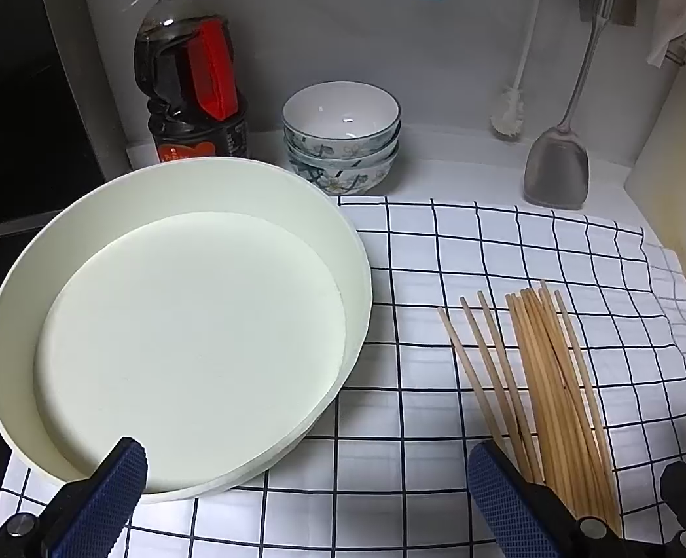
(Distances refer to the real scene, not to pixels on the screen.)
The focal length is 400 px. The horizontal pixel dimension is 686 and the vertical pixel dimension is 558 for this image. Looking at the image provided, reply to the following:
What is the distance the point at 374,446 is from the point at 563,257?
0.954 ft

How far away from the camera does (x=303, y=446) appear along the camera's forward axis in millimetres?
259

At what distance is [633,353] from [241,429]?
14.51 inches

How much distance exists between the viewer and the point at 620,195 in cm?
51.0

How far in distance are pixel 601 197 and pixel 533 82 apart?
203 mm

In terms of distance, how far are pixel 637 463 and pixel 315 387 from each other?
0.29 meters

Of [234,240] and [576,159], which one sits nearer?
[234,240]

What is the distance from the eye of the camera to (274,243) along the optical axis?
0.35 m

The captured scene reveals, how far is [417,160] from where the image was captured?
0.49m

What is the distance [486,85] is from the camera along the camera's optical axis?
425 mm

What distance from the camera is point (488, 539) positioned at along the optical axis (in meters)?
0.22

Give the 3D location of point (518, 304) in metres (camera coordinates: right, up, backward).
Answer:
(0.163, -0.020, -0.348)

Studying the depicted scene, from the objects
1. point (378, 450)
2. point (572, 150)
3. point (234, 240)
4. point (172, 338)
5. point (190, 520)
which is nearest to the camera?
point (190, 520)

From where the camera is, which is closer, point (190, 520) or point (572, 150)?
point (190, 520)

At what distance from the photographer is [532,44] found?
37.5 cm

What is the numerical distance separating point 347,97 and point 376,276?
198 millimetres

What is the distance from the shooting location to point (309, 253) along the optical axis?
0.34m

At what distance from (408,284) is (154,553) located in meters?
0.30

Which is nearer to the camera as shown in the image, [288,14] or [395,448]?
[395,448]

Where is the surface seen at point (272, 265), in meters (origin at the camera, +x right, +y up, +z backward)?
(-0.058, 0.012, -0.332)

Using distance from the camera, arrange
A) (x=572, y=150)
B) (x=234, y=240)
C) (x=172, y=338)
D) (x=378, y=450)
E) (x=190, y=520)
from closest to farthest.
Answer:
1. (x=190, y=520)
2. (x=378, y=450)
3. (x=172, y=338)
4. (x=234, y=240)
5. (x=572, y=150)

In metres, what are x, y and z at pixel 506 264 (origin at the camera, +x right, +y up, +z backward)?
(0.164, 0.018, -0.381)

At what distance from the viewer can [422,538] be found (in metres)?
0.22
